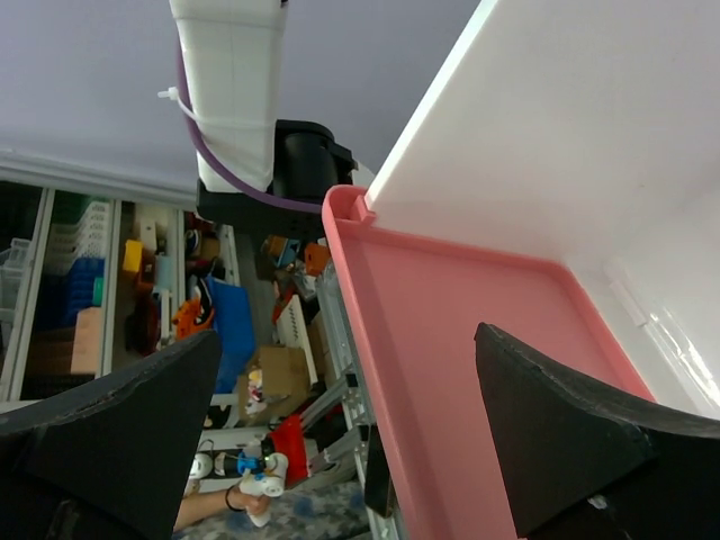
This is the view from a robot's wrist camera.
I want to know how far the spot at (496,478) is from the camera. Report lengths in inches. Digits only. 6.5
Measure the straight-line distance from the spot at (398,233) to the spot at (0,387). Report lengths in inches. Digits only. 61.2
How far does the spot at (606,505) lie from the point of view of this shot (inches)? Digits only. 2.7
